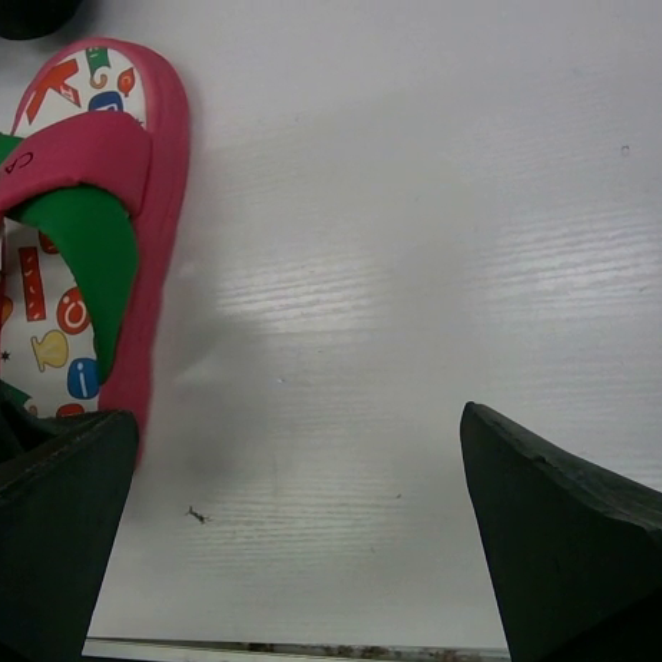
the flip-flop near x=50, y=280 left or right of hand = Left
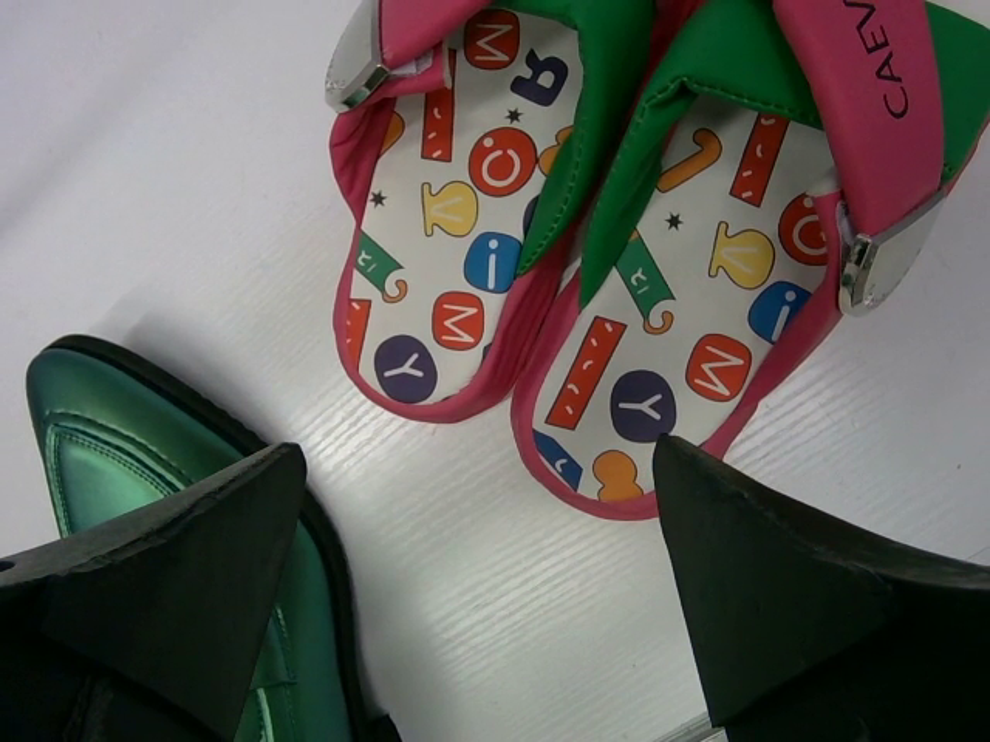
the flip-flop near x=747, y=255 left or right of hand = Right
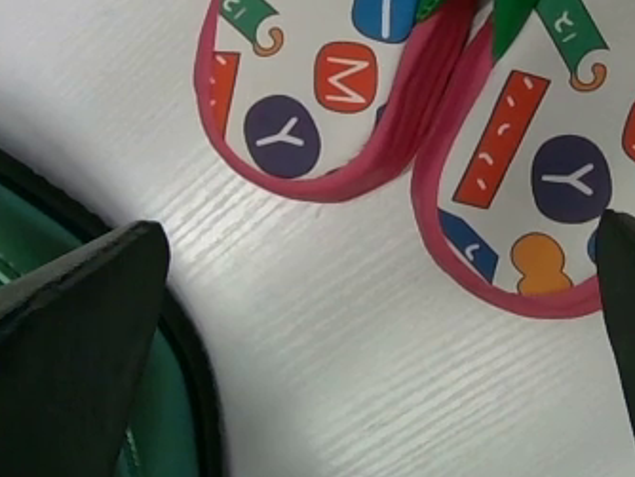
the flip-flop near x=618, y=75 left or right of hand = Right
